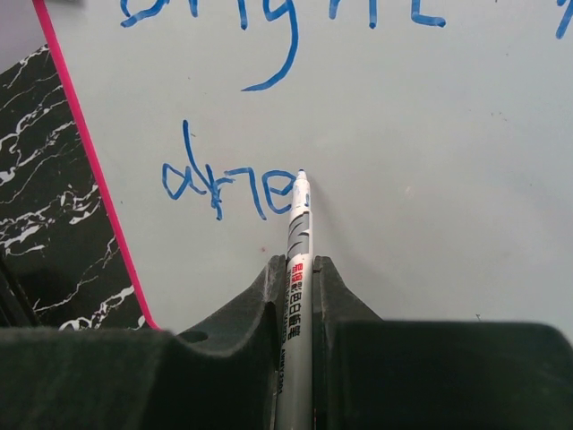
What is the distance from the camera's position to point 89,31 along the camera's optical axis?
8.01 inches

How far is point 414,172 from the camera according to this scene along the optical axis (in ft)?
0.63

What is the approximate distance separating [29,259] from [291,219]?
359 millimetres

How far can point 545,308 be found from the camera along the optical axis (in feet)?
0.68

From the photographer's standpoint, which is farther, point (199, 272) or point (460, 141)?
point (199, 272)

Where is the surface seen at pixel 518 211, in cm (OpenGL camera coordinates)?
(11.7, 0.2, -18.5)

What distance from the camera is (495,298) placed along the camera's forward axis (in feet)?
0.70

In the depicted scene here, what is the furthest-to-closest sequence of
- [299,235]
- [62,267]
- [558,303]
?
[62,267] → [558,303] → [299,235]

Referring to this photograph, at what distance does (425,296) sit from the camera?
0.23 meters

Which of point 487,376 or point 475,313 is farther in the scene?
point 475,313

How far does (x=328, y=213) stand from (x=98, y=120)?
0.14 meters

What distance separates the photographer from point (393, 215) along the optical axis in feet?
0.68

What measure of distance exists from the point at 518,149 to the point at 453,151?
29mm

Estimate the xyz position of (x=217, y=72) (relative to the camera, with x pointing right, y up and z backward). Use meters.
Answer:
(-0.034, 0.070, -0.195)

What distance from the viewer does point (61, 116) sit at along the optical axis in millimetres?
485

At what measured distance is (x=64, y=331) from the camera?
35 millimetres

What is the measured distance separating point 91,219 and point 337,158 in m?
0.31

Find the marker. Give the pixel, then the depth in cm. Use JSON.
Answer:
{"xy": [300, 224], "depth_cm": 15.8}
